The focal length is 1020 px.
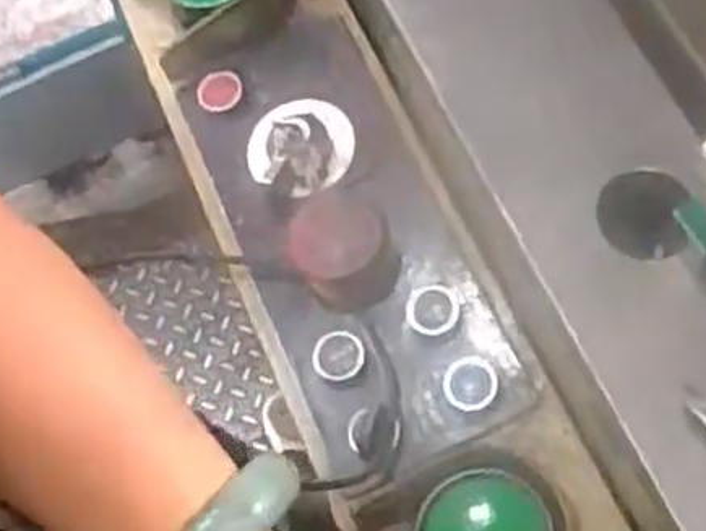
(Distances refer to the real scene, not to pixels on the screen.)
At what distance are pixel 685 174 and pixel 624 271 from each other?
0.205 feet

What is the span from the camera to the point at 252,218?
646mm

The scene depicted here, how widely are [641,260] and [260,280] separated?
226 mm

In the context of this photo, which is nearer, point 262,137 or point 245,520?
point 245,520

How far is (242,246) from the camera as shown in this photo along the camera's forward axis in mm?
640

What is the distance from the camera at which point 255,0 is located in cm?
67.7

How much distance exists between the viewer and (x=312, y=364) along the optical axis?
595 mm

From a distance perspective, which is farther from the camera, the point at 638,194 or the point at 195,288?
the point at 195,288

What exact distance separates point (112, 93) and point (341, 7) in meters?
0.618

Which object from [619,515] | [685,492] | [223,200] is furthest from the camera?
[223,200]

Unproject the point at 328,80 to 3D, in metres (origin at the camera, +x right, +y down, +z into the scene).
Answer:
(-0.015, -0.117, 0.657)

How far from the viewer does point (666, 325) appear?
1.698 feet

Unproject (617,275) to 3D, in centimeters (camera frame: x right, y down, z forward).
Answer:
(14.3, 0.5, 54.6)

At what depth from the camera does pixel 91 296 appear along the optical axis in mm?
337

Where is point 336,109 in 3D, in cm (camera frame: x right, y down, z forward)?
(-1.0, -9.8, 65.2)

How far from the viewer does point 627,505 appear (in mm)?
518

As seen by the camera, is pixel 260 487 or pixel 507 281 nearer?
pixel 260 487

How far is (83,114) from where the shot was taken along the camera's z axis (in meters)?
1.271

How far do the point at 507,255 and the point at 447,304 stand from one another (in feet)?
0.148

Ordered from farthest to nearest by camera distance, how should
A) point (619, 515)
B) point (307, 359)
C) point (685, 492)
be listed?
point (307, 359) → point (619, 515) → point (685, 492)

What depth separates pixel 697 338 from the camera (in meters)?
0.505

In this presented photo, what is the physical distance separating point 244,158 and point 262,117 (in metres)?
0.029

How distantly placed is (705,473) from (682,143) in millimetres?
182
